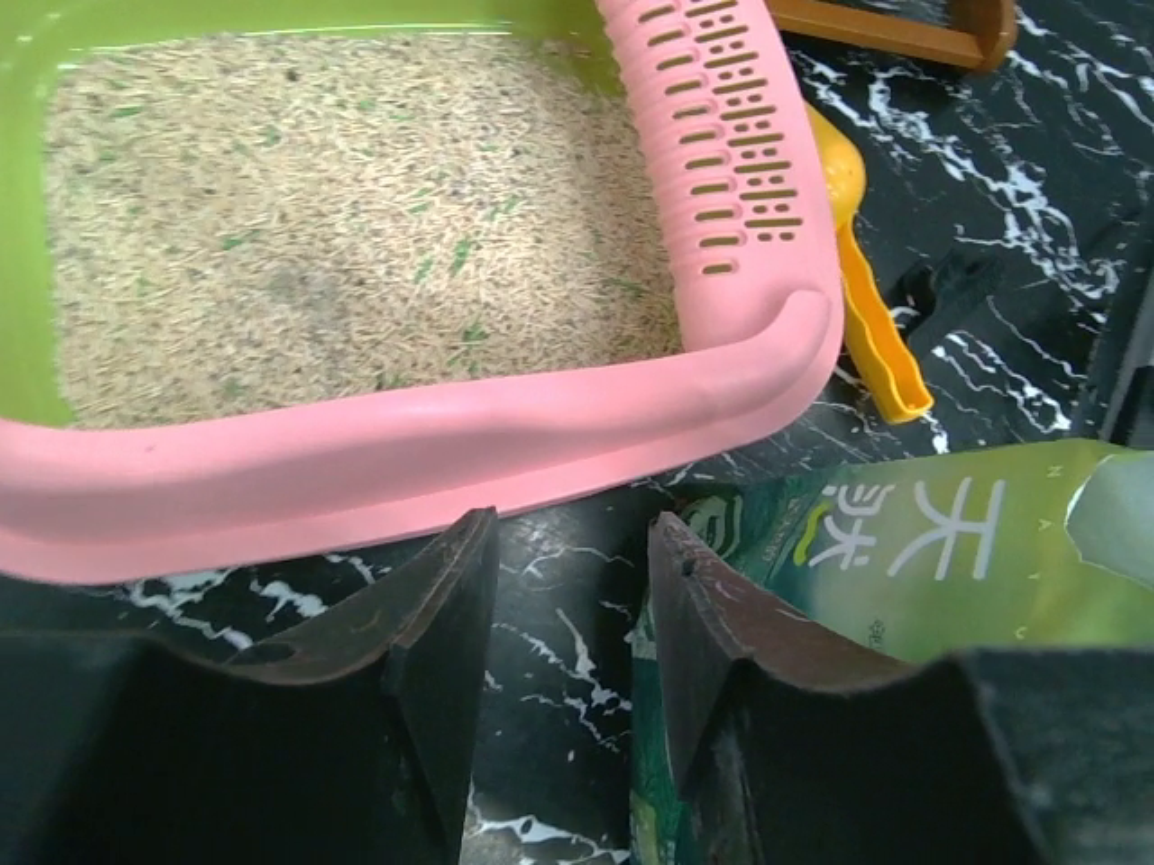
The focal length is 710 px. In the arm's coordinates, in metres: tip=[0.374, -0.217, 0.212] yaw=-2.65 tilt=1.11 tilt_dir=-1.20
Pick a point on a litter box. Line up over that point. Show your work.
Litter box: at (105, 505)
Going straight down, the gripper lands at: (479, 570)
Offset right in the picture ≈ -0.114 m
Offset up in the picture ≈ 0.010 m
Picture right, in the arm's axes = (cos(yaw), sin(yaw)) = (cos(-2.65), sin(-2.65)) = (-0.882, -0.472)
Picture up, in the arm's axes = (-sin(yaw), cos(yaw)) = (0.472, -0.882)
Move = offset right × picture right + offset up × picture up = -0.114 × (-0.882, -0.472) + 0.010 × (0.472, -0.882) = (0.105, 0.045) m
New position = tip + move = (0.374, -0.217) + (0.105, 0.045) = (0.479, -0.172) m
Distance to move = √(0.105² + 0.045²) = 0.114 m
Lined up before the move (within 0.02 m)? 0.114 ≥ 0.02, so no
